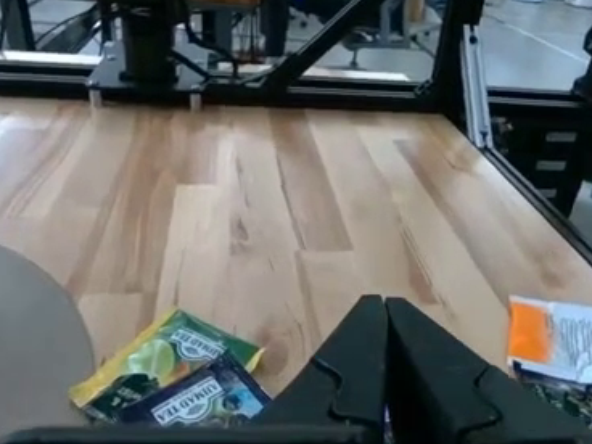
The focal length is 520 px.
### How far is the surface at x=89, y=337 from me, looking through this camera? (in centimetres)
29 centimeters

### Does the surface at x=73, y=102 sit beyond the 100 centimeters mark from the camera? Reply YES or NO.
NO

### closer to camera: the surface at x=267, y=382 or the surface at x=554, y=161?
the surface at x=267, y=382

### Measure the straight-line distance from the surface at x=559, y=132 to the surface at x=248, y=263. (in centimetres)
51 centimeters

